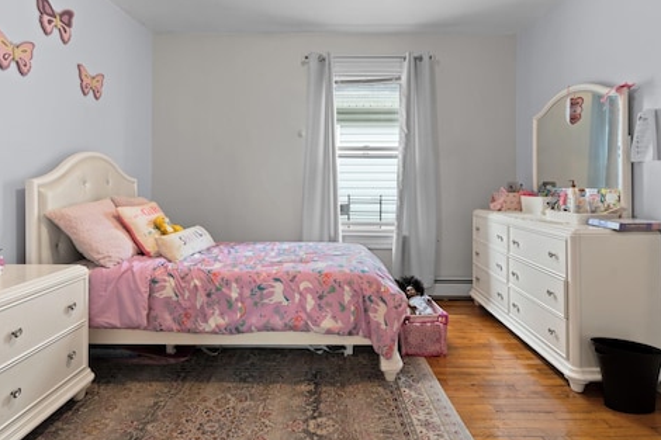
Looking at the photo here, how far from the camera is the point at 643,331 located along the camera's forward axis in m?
2.31

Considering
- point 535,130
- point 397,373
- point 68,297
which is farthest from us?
point 535,130

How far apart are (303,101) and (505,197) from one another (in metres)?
2.03

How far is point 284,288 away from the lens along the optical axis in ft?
7.88

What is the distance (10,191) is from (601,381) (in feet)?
11.1

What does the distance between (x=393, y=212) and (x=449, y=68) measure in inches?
59.0

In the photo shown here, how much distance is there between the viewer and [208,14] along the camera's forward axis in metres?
3.52

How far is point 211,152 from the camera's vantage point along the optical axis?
13.5 feet

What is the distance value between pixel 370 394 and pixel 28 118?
248 cm

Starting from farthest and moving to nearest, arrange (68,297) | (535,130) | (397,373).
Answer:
(535,130)
(397,373)
(68,297)

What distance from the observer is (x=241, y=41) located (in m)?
4.01

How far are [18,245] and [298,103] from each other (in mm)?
2541

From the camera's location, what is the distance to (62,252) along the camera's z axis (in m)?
2.62

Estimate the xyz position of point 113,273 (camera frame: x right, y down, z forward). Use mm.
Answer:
(-1207, 291, 2388)

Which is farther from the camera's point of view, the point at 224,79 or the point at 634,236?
the point at 224,79

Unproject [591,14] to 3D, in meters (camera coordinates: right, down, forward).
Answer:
(1.78, -1.41, 2.88)

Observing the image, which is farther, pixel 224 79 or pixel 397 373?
pixel 224 79

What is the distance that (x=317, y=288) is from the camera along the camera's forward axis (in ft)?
7.90

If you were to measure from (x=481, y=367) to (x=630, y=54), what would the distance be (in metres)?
2.07

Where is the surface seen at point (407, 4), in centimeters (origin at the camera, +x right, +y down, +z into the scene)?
(61, -173, 335)

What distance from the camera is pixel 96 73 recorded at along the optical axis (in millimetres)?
3116

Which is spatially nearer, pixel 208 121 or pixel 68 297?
pixel 68 297

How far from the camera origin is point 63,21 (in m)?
2.70
